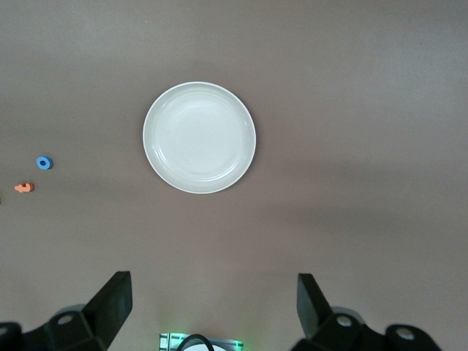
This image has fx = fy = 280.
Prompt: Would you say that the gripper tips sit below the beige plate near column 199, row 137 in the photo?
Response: yes

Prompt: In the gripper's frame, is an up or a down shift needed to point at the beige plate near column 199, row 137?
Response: up

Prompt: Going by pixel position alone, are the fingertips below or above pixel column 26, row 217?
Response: below

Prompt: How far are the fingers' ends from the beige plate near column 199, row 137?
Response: 38.1 centimeters

